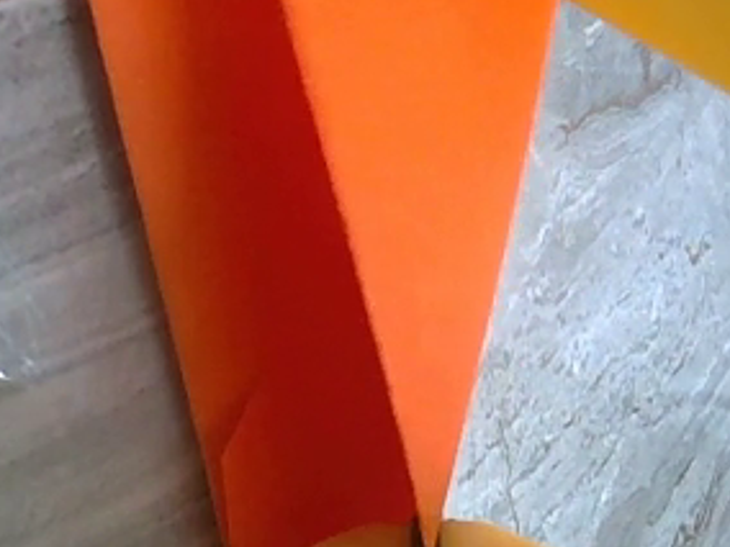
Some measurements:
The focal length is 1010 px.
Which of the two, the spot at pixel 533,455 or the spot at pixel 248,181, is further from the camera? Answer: The spot at pixel 533,455 is further away.
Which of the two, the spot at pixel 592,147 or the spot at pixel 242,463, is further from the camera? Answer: The spot at pixel 592,147 is further away.
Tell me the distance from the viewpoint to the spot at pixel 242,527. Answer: The spot at pixel 242,527 sits about 3.3 inches away.
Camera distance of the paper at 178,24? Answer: Approximately 2.6 inches.
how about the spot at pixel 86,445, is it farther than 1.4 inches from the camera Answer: Yep.
